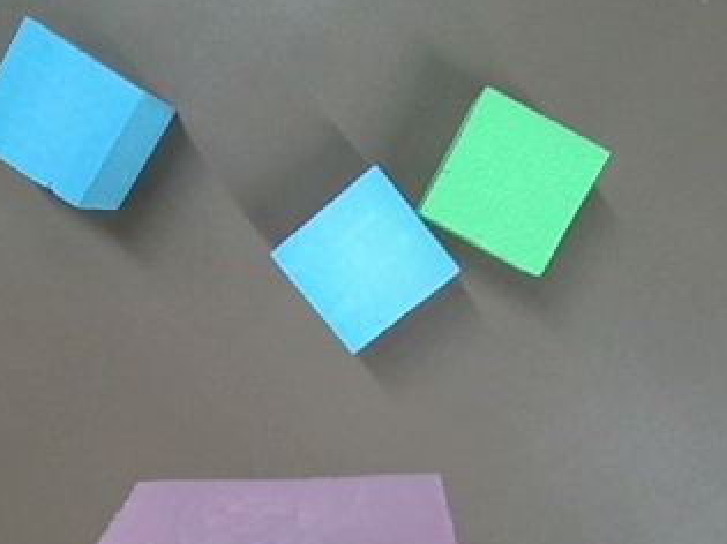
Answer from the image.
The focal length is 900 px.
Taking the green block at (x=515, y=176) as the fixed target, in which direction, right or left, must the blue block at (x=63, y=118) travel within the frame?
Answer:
right
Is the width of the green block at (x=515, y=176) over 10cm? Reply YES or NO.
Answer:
NO
